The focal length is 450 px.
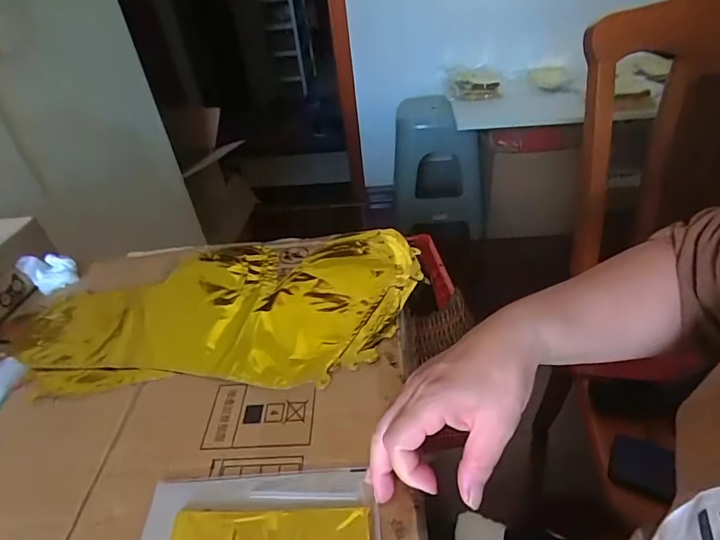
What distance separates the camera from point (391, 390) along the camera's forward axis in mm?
401

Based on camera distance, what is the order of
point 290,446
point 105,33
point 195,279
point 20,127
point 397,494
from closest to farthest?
point 397,494 → point 290,446 → point 195,279 → point 20,127 → point 105,33

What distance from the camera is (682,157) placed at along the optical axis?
84.0cm

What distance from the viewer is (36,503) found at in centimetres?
34.2

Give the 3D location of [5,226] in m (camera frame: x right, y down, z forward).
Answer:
(-0.475, -0.059, 0.617)

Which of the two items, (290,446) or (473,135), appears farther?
(473,135)

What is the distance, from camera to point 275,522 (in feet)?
1.029

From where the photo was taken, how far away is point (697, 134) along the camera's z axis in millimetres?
820

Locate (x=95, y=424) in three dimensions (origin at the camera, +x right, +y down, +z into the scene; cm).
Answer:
(-22.9, 13.4, 39.8)

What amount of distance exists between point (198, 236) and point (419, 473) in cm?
119.8

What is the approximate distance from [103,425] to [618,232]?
912mm

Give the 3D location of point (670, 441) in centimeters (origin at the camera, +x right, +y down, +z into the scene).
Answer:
(46.8, 25.9, 67.8)

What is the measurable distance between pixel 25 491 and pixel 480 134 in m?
1.832

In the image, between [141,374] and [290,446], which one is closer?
[290,446]

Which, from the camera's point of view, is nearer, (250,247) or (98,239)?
(250,247)

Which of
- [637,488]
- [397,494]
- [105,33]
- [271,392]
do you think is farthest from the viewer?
[105,33]

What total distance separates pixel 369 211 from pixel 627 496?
6.803ft

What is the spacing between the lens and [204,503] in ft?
1.085

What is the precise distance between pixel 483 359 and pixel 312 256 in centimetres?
32.9

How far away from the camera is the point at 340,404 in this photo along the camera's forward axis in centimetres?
39.5

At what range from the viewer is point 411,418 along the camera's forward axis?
28.7 cm

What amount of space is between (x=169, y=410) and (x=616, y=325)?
1.224 feet

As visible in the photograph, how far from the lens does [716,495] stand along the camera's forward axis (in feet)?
0.698
